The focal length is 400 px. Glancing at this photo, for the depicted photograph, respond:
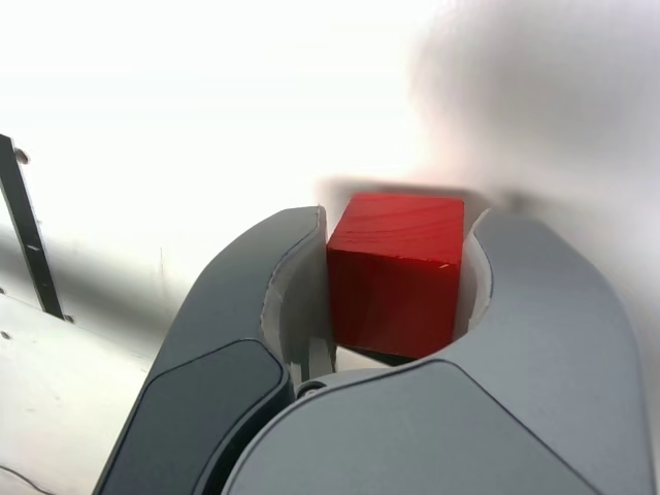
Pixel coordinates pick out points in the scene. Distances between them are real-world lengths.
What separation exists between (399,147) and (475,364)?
4.37 inches

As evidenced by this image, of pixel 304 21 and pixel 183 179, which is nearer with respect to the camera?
pixel 304 21

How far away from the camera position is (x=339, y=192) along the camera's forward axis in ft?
0.578

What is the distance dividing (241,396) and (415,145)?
120 mm

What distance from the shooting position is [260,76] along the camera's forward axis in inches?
6.25

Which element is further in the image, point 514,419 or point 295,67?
point 295,67

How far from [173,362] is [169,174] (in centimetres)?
14.7

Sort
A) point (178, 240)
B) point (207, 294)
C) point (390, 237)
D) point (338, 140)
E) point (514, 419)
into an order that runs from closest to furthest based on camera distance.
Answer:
1. point (514, 419)
2. point (207, 294)
3. point (390, 237)
4. point (338, 140)
5. point (178, 240)

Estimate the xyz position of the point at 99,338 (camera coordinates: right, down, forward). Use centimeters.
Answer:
(-17.5, 7.0, 30.7)

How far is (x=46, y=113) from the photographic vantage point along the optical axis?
0.663ft

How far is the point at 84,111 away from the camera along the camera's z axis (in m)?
0.194

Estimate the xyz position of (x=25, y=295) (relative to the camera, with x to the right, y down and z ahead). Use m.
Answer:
(-0.231, 0.036, 0.305)

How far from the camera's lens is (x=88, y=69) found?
181 millimetres

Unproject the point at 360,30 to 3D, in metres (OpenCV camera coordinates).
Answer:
(0.012, -0.076, 0.139)

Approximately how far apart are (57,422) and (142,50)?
1.428 ft

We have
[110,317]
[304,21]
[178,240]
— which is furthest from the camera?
[110,317]

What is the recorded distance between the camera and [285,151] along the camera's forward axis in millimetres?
173

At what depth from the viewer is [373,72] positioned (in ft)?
0.477

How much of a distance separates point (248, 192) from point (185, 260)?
0.068 metres

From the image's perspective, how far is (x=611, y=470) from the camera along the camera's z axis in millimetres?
48

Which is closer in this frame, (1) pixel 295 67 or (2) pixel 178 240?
(1) pixel 295 67

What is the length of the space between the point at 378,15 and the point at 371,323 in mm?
103

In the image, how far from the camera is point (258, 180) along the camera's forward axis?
186mm
